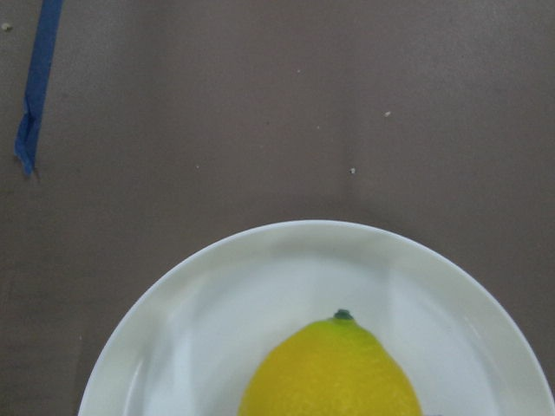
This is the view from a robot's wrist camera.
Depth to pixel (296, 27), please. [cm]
About 18.7 cm.
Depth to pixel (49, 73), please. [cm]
About 18.6 cm.
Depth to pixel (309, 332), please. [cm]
About 14.5 cm.
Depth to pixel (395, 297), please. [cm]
About 16.4 cm.
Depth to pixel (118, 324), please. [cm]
About 17.4 cm.
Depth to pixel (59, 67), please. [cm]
About 18.7 cm.
